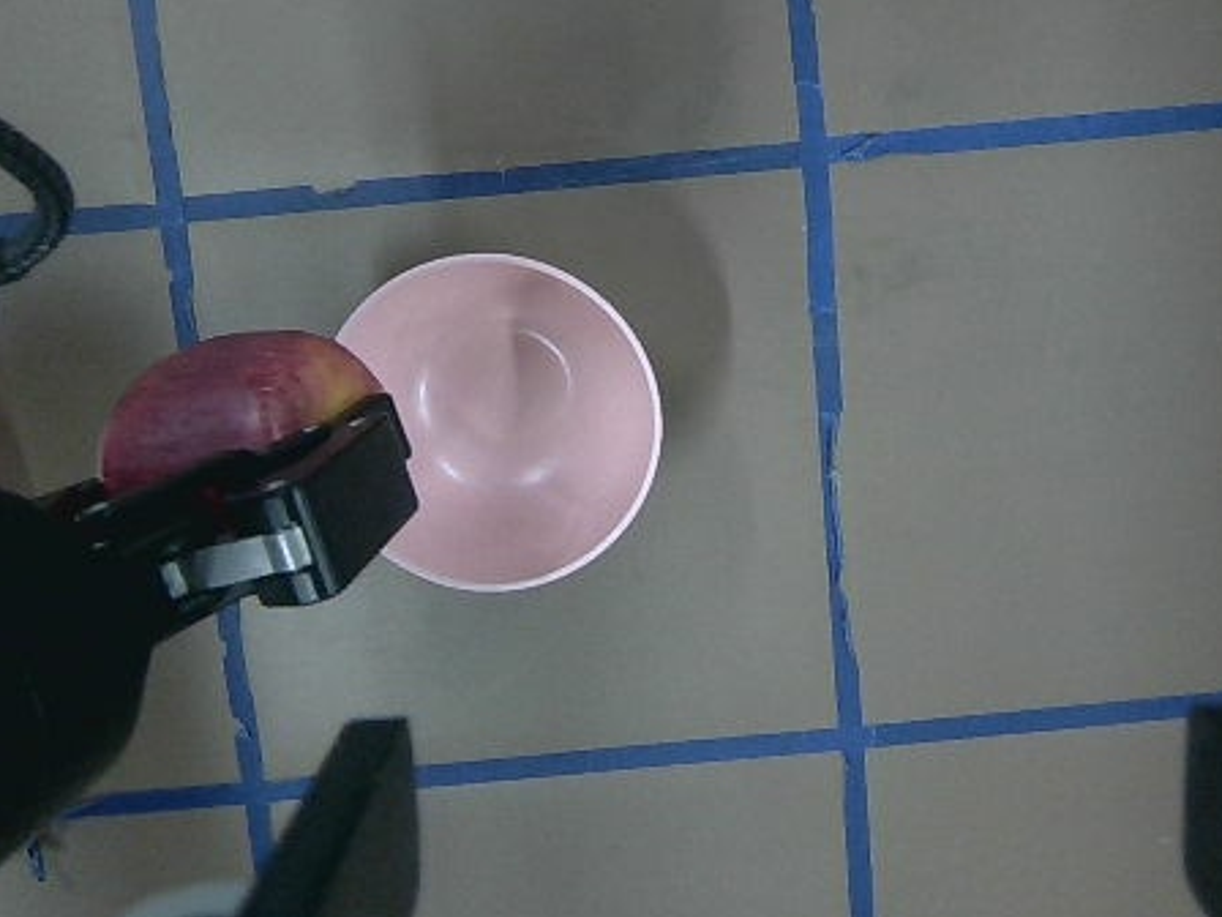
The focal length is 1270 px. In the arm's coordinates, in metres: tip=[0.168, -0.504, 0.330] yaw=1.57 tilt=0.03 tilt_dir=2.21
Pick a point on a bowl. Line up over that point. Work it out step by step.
Bowl: at (519, 383)
Where the gripper would land: (716, 362)
Gap right in the picture ~ -0.076 m
Gap up in the picture ~ -0.005 m
Picture right, in the arm's axes = (cos(yaw), sin(yaw)) = (cos(1.57), sin(1.57)) = (0.001, 1.000)
Picture up, in the arm's axes = (-sin(yaw), cos(yaw)) = (-1.000, 0.001)
Move = gap right * picture right + gap up * picture up = -0.076 * (0.001, 1.000) + (-0.005) * (-1.000, 0.001) = (0.005, -0.076) m
New position = tip + move = (0.168, -0.504) + (0.005, -0.076) = (0.173, -0.580) m
Length of the move = sqrt(0.005**2 + (-0.076)**2) = 0.076 m
Lined up already (within 0.02 m)? 0.076 >= 0.02, so no
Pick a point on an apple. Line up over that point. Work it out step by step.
Apple: at (235, 391)
Where the gripper would land: (716, 362)
Gap right in the picture ~ -0.118 m
Gap up in the picture ~ 0.024 m (measured parallel to the ground, though from here the point appears below the landing spot)
Picture right, in the arm's axes = (cos(yaw), sin(yaw)) = (cos(1.57), sin(1.57)) = (0.001, 1.000)
Picture up, in the arm's axes = (-sin(yaw), cos(yaw)) = (-1.000, 0.001)
Move = gap right * picture right + gap up * picture up = -0.118 * (0.001, 1.000) + 0.024 * (-1.000, 0.001) = (-0.024, -0.118) m
New position = tip + move = (0.168, -0.504) + (-0.024, -0.118) = (0.144, -0.622) m
Length of the move = sqrt((-0.024)**2 + (-0.118)**2) = 0.120 m
Lined up already (within 0.02 m)? 0.120 >= 0.02, so no
